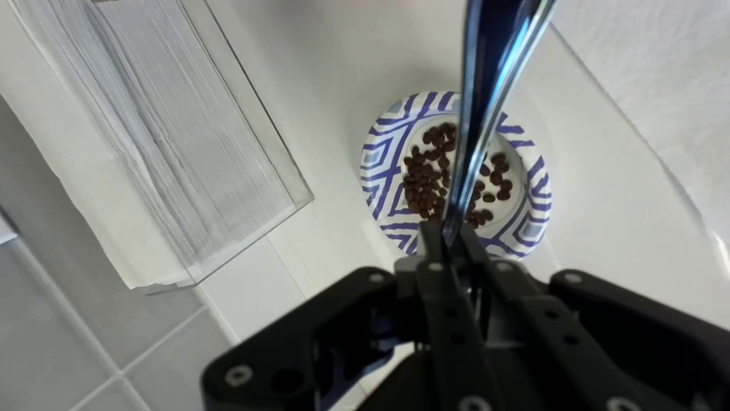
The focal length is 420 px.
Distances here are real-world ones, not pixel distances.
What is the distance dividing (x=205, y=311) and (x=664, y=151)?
0.427m

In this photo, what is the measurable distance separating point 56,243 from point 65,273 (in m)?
0.027

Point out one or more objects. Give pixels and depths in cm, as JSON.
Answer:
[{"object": "plate", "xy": [380, 150], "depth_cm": 33.1}]

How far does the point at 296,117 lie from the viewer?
41.1cm

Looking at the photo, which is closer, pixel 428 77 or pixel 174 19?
pixel 428 77

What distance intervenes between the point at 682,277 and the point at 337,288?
0.284m

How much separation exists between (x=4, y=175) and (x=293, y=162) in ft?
0.813

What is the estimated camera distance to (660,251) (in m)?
0.288

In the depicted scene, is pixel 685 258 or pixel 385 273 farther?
pixel 685 258

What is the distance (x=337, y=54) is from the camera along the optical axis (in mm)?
353

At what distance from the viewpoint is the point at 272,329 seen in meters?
0.098

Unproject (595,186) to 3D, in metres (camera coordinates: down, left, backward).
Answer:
(-0.014, -0.158, -0.291)

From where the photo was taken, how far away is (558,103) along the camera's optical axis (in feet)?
0.915

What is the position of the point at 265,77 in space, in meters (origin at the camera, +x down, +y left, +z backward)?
(-0.127, 0.101, -0.410)

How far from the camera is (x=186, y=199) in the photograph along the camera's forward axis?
36.6 centimetres

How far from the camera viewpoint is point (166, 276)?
339 millimetres

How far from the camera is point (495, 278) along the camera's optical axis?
0.122 m
